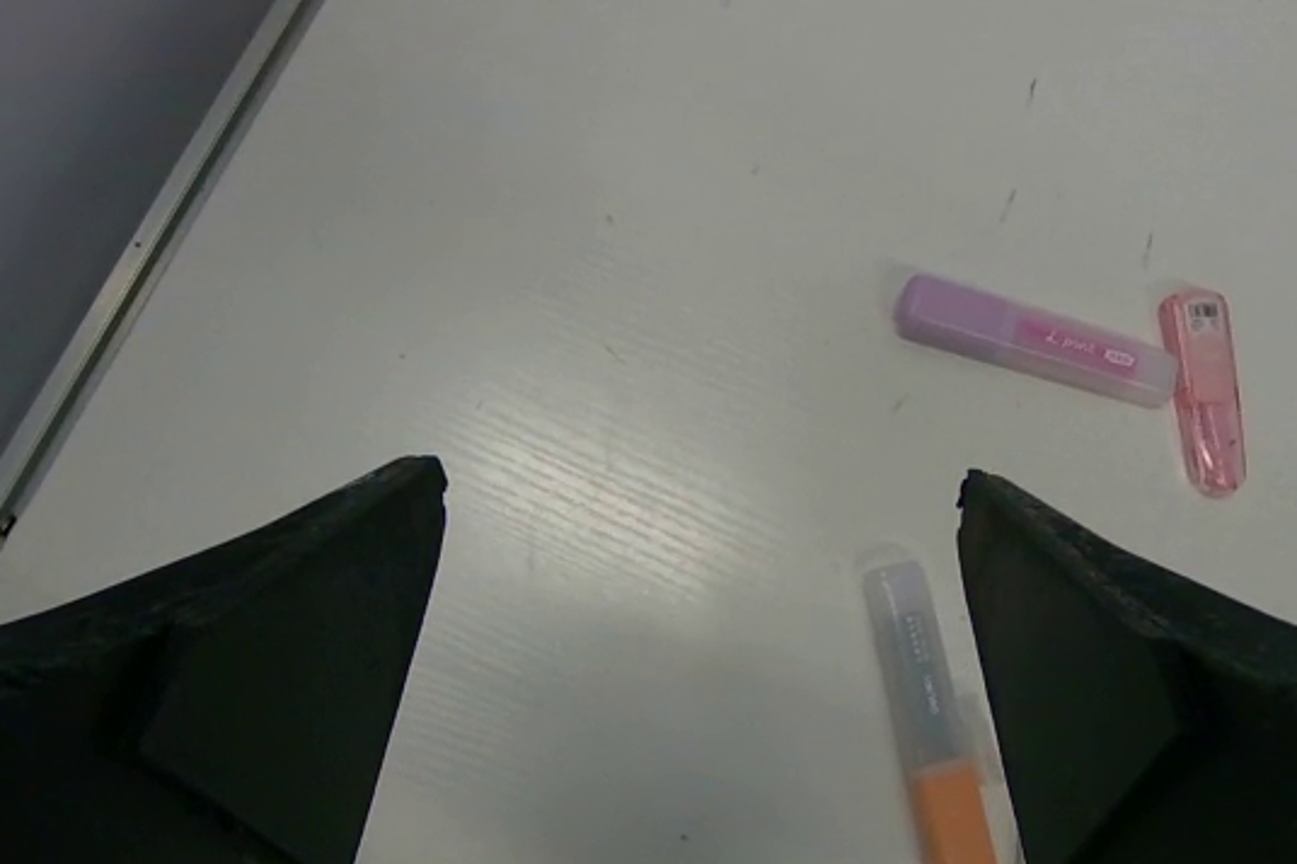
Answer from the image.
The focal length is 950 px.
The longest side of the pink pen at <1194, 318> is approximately 3.4 in.
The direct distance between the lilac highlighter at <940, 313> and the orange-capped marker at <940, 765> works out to 6.7 in.
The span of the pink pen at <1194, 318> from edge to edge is 1.0 in.
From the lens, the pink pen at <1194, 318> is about 15.4 in away.
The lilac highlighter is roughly 1.0 in across.
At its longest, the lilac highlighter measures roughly 4.7 in.
